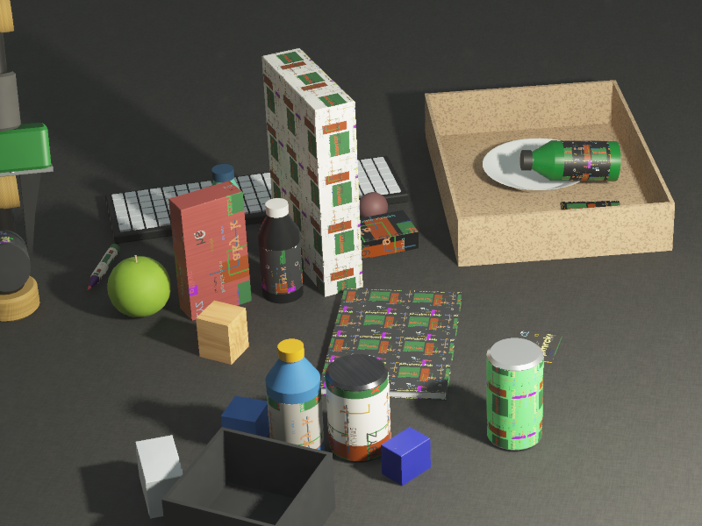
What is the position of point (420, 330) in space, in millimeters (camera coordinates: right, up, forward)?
(91, -88, 2367)

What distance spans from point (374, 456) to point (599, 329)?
0.40 metres

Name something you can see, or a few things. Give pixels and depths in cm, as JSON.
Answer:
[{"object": "book", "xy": [400, 337], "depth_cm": 235.4}, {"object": "box", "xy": [157, 471], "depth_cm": 206.6}]

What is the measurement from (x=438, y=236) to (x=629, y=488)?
24.48 inches

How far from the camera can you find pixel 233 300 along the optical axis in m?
2.45

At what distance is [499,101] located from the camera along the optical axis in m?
2.84

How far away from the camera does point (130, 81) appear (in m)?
3.08

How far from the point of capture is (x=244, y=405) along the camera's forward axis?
85.99 inches

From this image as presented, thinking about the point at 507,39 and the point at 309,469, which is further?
the point at 507,39

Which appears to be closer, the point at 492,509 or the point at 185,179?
the point at 492,509

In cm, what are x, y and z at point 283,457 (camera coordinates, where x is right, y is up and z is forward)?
(-7.6, -22.1, 206.7)

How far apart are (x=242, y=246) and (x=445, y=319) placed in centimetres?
28.6

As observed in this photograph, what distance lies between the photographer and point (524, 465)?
2.13m

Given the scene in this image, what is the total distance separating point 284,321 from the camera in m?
2.42

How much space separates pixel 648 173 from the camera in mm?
2632

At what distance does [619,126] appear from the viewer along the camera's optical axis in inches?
110.84

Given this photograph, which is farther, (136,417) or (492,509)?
(136,417)

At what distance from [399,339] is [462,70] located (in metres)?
0.84
